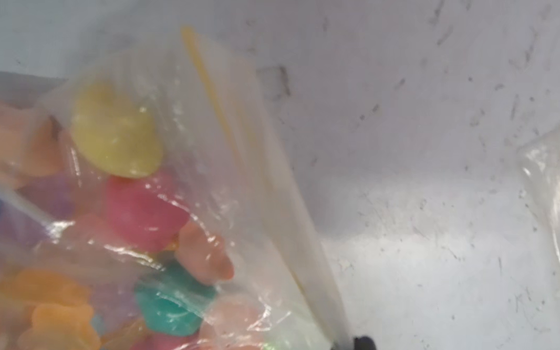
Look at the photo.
- Which one's further back, pixel [138, 192] or pixel [436, 48]?
- Pixel [138, 192].
- How far is the table near [461, 65] from where the picture was taken (inches)?
- 4 inches.
- Where along the depth axis is pixel [116, 50], counting from the camera (inches)?
- 4 inches.
- Distance of the table near [461, 65] relative to pixel [24, 109] (inches)?
- 5 inches.
- I want to know how far pixel [138, 192] is from pixel [436, 248]. Answer in inches.
- 4 inches.
- How far back from the lens is pixel [436, 248] (inches)?
- 5 inches.
- Determine the distance from pixel [116, 50] to pixel [436, 48]. Answer in inches.
- 3 inches.
- Guess how far pixel [349, 117] is from the lens. Answer in inches.
- 4 inches.
